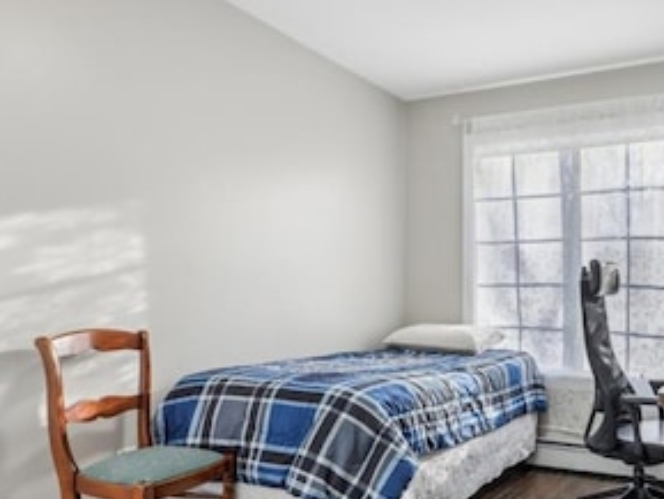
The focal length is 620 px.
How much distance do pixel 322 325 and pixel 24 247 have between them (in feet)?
5.83

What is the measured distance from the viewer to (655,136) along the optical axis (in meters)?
3.58

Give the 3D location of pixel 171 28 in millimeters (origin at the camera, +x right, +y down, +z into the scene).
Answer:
(-681, -1003, 3243)

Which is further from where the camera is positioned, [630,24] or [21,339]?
[630,24]

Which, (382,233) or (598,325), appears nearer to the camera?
(598,325)

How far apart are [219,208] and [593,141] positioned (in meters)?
2.32

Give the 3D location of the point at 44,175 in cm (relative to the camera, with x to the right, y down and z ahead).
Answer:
(-104, -26, 274)

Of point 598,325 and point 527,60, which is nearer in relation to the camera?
point 598,325

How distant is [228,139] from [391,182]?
1499 millimetres

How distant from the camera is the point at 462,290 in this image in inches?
172

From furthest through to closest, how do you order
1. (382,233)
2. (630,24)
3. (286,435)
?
(382,233) > (630,24) > (286,435)

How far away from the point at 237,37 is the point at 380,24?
75cm

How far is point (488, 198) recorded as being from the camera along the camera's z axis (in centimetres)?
432

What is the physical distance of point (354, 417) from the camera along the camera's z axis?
238cm

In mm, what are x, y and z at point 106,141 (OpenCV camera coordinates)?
(-882, -433, 2952)

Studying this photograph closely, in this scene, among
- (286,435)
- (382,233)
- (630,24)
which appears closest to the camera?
(286,435)

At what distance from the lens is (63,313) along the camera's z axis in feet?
9.00

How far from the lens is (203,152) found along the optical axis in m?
3.34

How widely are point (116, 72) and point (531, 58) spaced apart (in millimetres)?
2296

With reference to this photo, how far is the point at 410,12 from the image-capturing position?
3.35 m

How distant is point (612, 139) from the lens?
374cm

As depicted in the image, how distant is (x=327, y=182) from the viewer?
13.4ft

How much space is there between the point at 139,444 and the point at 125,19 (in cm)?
182
